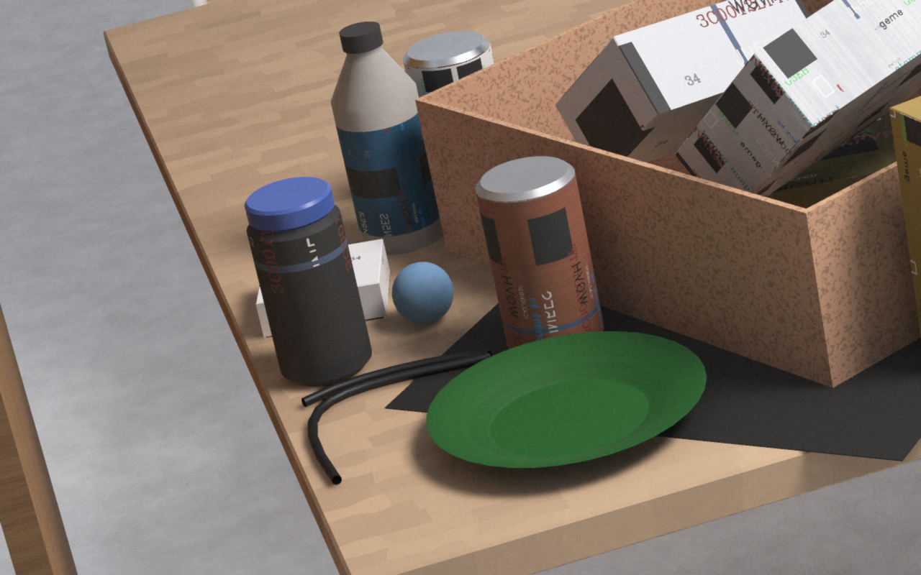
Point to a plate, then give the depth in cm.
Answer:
(565, 399), 180.0 cm

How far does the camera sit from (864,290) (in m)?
1.751

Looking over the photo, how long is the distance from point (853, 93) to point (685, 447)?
0.242 meters

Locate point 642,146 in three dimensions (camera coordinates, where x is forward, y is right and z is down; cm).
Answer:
(199.0, 12.8, -10.0)

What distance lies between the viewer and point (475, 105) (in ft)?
6.692

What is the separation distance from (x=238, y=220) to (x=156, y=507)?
161.0 cm

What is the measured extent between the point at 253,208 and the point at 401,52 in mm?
647

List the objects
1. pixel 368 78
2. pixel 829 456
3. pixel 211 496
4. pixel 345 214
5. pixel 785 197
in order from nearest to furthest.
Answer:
pixel 829 456
pixel 785 197
pixel 368 78
pixel 345 214
pixel 211 496

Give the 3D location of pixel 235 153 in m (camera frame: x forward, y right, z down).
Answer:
(2.327, -0.185, -0.111)

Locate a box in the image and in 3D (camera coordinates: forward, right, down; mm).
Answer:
[669,75], at (1953, 145, -147)

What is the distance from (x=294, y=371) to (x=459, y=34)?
350mm

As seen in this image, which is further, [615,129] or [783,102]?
[615,129]

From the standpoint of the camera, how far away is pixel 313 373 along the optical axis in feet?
6.188

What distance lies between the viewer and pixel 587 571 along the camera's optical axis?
11.109ft

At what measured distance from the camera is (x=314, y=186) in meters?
1.869

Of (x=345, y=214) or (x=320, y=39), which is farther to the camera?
(x=320, y=39)

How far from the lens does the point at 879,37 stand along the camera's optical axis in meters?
1.761

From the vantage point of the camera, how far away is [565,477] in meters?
1.716

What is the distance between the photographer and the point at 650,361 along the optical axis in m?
1.806
